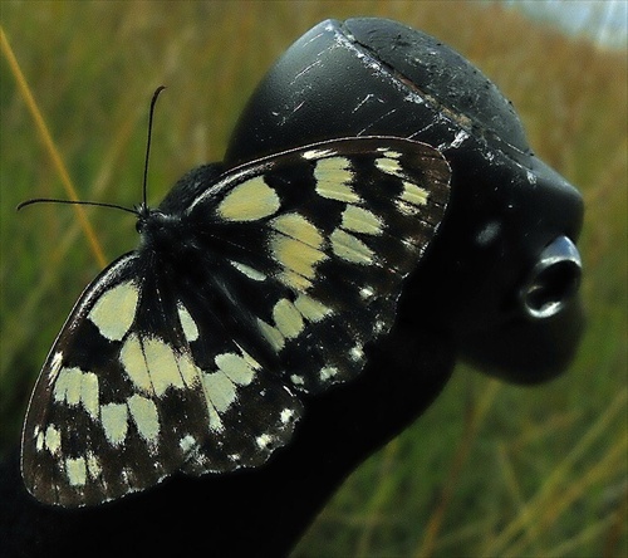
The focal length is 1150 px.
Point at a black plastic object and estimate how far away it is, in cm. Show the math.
Pixel: (486, 186)
Endpoints: (313, 28), (574, 350)
Size in the image = √((574 - 313)² + (350 - 28)²) = 414 px
Real size ≈ 4.0 cm
Depth = focal length · real size / size in the image = 1150 · 4.0 / 414 = 11.1 cm
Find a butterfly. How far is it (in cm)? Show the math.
Pixel: (229, 314)
Endpoints: (25, 484), (432, 148)
Size in the image = √((432 - 25)² + (484 - 148)²) = 528 px
Real size ≈ 4.8 cm
Depth = focal length · real size / size in the image = 1150 · 4.8 / 528 = 10.5 cm
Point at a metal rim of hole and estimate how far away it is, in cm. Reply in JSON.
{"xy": [553, 279], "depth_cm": 11.4}
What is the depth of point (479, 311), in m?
0.113
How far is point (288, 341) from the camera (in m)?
0.104
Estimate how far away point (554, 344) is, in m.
0.128
